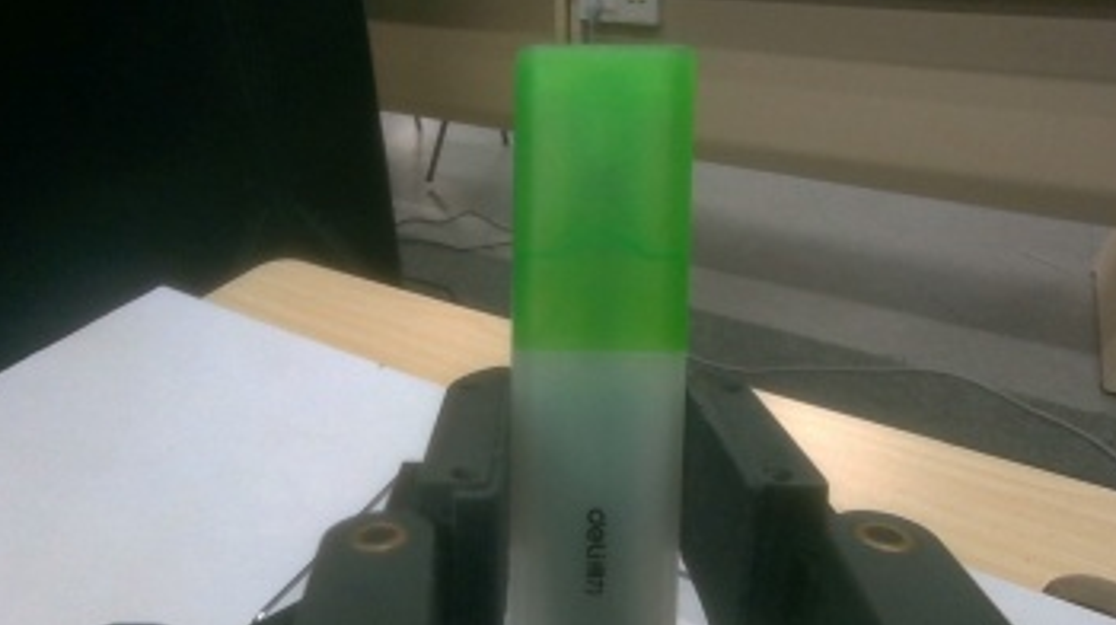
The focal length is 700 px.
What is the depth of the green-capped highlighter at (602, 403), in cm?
7.9
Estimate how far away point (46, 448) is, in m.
0.346
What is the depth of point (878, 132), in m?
1.328
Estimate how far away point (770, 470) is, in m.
0.071
